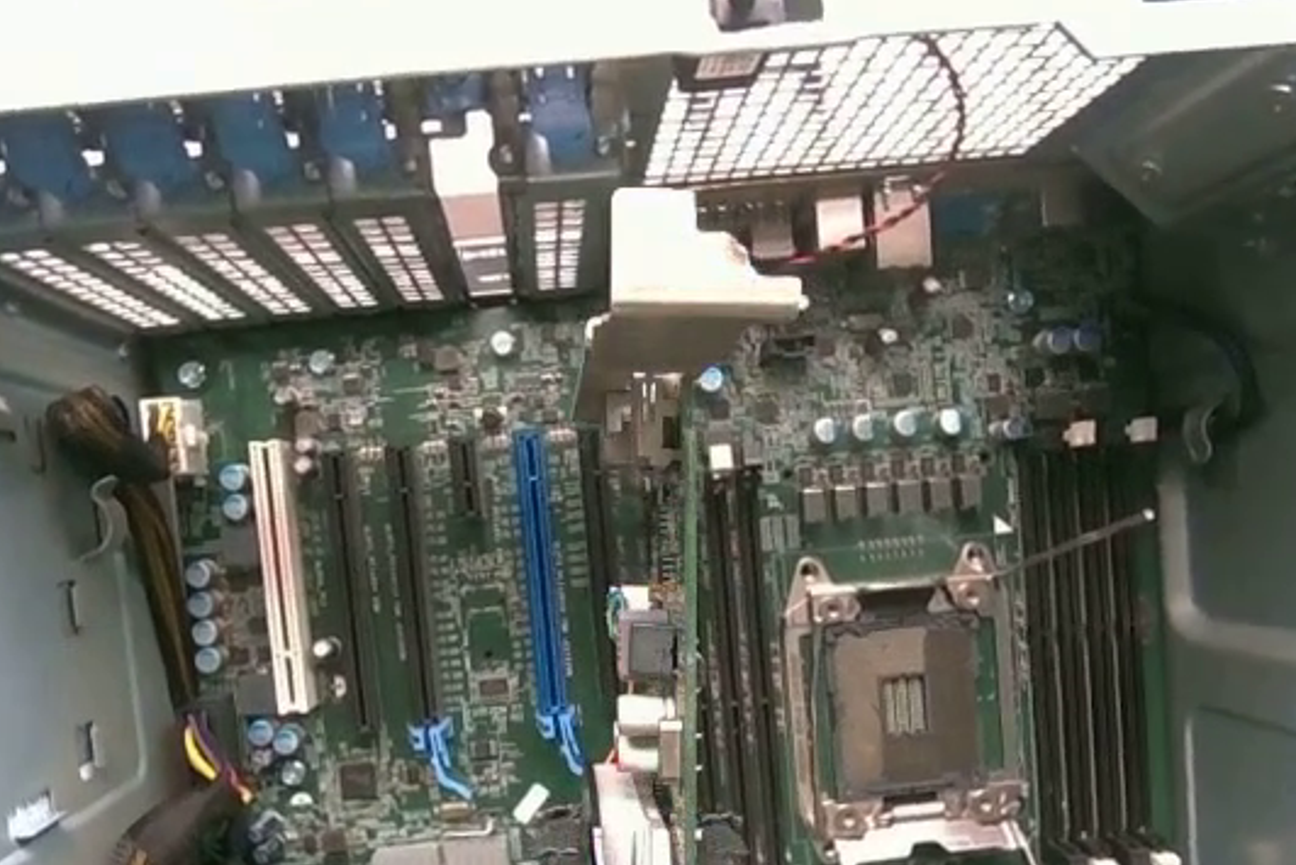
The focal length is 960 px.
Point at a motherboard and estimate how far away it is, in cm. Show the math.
Pixel: (880, 568)
Endpoints: (197, 643), (1158, 595)
Size in pixels = √((1158 − 197)² + (643 − 595)²) = 962 px
Real size ≈ 31.8 cm
Distance = focal length × real size ÷ size in pixels = 960 × 31.8 ÷ 962 = 31.7 cm
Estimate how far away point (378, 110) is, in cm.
19.2
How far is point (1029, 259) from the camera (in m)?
0.31
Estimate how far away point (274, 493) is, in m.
0.30
